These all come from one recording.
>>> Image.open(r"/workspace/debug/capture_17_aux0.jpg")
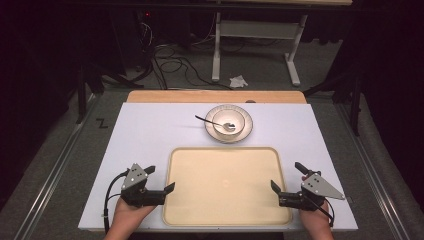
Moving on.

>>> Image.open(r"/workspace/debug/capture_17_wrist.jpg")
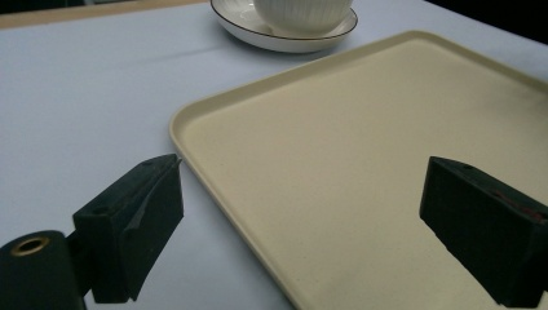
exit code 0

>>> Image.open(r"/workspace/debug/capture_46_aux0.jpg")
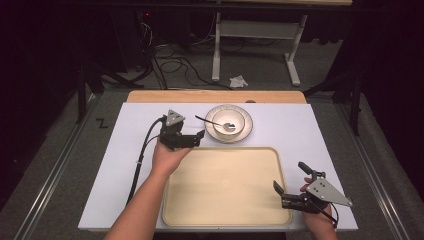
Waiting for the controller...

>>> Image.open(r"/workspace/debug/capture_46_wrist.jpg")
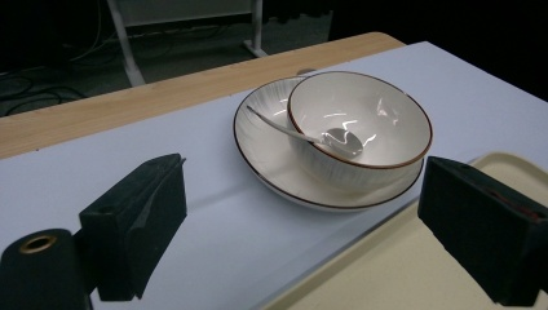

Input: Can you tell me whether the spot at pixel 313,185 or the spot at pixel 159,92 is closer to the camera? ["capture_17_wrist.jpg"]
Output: the spot at pixel 313,185
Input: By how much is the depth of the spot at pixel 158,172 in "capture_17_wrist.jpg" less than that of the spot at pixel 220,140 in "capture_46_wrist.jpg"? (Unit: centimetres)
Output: 21.3 cm
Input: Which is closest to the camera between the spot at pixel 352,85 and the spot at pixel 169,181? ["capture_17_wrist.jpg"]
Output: the spot at pixel 169,181
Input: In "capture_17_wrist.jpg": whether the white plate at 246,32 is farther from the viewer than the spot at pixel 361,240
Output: yes
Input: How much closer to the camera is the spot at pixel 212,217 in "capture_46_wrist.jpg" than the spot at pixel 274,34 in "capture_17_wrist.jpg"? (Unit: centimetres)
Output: 8.6 cm
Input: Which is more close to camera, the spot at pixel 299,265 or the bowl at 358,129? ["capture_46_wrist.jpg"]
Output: the spot at pixel 299,265
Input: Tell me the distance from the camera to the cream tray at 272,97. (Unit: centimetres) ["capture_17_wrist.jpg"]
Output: approx. 26.2 cm
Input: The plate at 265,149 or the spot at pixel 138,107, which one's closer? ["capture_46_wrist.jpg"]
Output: the plate at 265,149
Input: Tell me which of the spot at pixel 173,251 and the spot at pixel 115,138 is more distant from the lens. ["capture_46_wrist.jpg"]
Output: the spot at pixel 115,138
